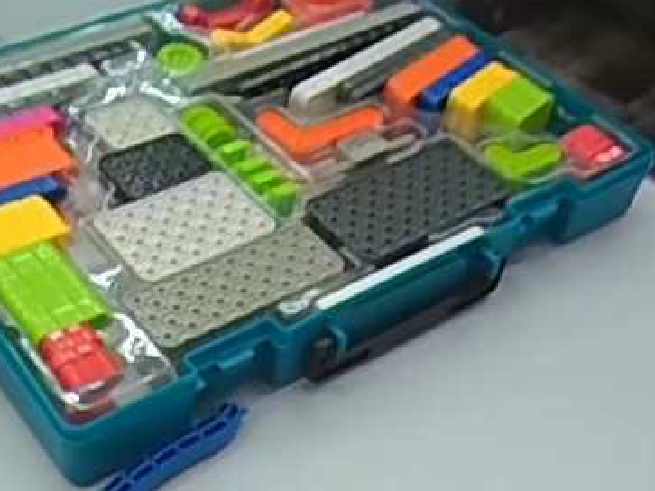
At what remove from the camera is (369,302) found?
0.487 metres

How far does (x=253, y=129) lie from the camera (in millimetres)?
567

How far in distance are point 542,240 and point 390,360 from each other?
0.126 m

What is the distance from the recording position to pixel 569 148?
1.948 feet

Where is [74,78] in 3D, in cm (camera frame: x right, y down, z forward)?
(-13.6, -9.0, 57.0)

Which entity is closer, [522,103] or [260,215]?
[260,215]

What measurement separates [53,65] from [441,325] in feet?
0.831

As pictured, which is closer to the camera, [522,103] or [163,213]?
[163,213]

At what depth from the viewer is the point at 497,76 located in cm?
63.2

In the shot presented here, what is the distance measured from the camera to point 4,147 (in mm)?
519

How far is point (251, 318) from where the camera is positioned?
1.525 ft

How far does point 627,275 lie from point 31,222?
31.1 centimetres

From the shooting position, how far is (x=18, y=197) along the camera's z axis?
497mm

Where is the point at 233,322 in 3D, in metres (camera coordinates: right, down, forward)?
(-0.041, 0.034, 0.462)

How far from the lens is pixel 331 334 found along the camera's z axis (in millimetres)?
474

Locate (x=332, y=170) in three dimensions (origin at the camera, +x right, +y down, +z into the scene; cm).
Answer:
(0.2, -3.8, 55.1)

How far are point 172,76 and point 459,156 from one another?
162 mm

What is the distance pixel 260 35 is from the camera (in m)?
0.642

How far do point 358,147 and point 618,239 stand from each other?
154mm

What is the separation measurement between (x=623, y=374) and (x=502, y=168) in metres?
0.123
